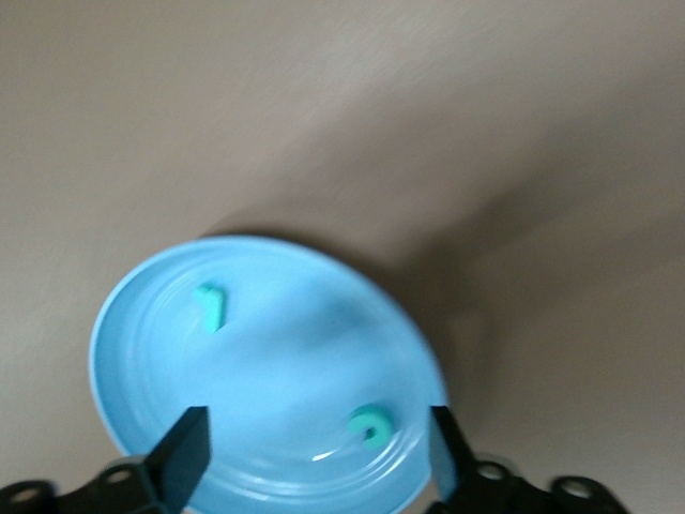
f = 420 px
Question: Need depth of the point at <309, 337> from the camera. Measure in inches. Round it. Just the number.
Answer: 9

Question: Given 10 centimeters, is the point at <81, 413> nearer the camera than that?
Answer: no

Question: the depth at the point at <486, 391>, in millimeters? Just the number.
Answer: 225

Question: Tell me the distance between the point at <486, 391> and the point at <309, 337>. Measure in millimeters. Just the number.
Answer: 101

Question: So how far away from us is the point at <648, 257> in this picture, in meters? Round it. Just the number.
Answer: 0.19

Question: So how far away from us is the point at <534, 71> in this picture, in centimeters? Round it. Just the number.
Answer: 17

